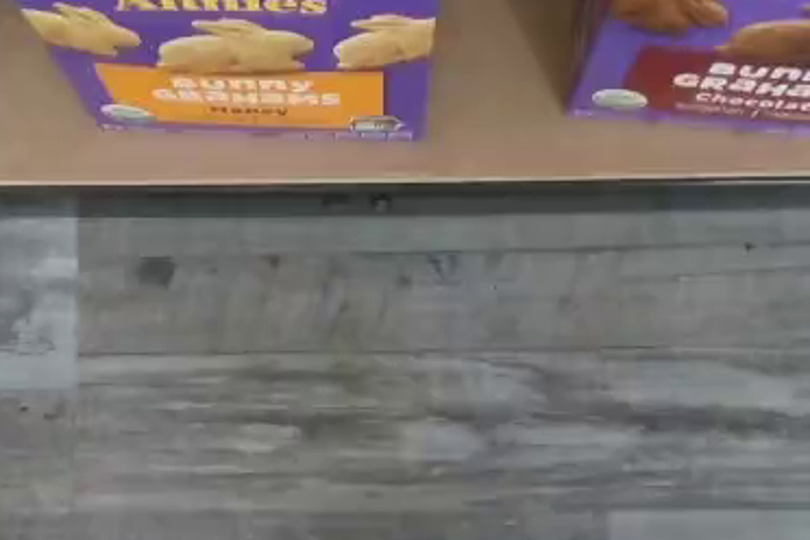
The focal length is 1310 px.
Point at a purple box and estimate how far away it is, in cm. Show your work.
Pixel: (275, 20)
Endpoints: (31, 22), (434, 22)
Span in pixels = 434 - 31 = 403 px
Actual span ≈ 13.4 cm
Depth = focal length × actual span / span in pixels = 1310 × 13.4 / 403 = 43.6 cm
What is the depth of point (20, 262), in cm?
62.5
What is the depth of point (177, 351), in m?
0.618
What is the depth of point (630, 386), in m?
0.606
